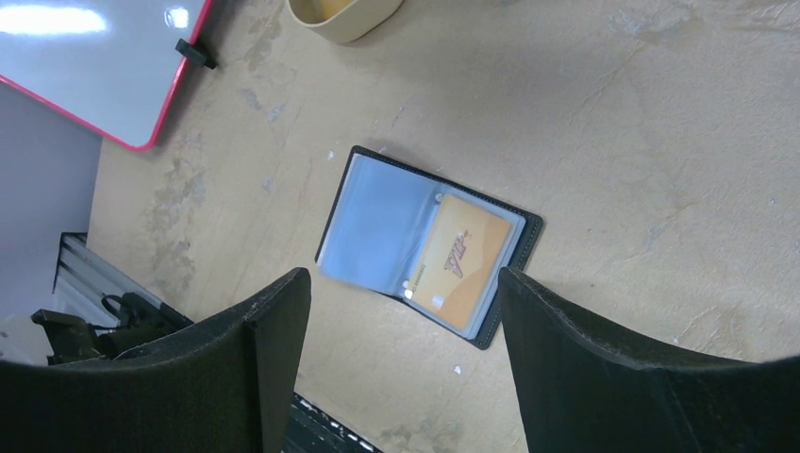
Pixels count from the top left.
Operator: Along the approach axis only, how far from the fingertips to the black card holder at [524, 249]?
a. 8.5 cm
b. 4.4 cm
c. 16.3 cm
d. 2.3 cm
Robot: a
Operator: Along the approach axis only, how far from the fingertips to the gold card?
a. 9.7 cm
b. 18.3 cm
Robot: a
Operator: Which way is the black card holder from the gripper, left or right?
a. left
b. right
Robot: b
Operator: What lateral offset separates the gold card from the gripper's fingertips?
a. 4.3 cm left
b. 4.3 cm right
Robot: b
